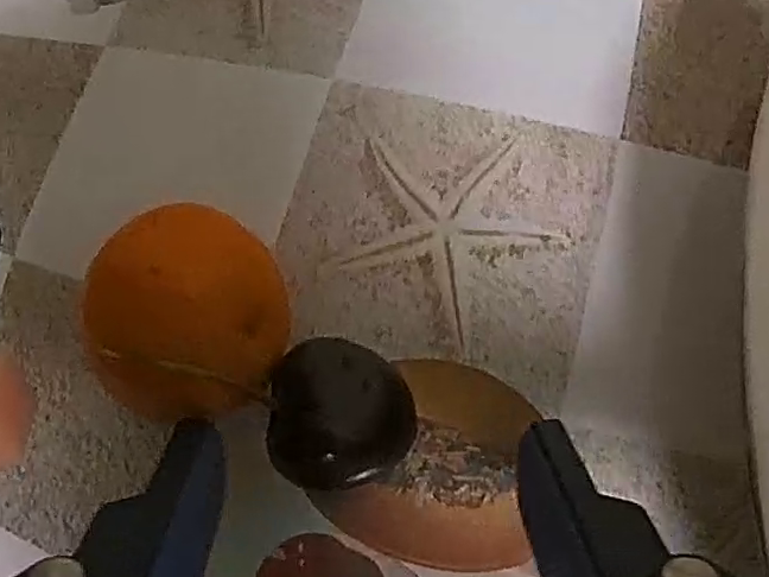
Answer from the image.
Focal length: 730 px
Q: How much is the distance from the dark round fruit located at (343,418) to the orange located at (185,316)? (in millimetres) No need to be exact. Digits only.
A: 32
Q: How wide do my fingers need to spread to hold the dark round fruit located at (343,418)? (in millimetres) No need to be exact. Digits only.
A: 26
